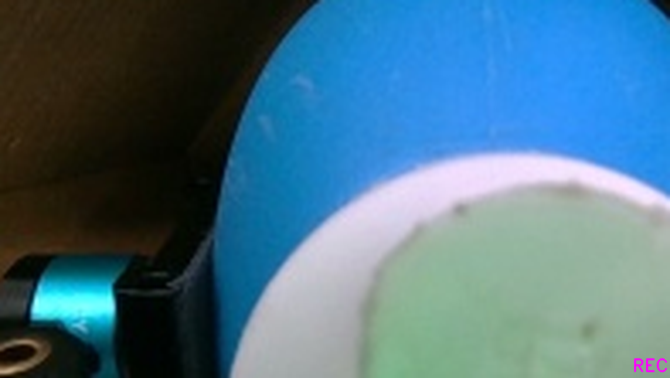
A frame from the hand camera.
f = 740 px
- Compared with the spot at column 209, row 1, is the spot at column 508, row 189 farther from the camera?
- no
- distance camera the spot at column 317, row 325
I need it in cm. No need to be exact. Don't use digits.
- six centimetres
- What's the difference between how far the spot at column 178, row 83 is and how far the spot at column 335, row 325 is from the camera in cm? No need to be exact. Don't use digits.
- fourteen centimetres
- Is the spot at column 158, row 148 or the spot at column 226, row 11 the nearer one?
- the spot at column 226, row 11
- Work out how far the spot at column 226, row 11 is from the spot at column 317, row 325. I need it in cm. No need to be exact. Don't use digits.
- fourteen centimetres
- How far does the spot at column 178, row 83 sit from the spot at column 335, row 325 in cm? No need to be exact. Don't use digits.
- fifteen centimetres
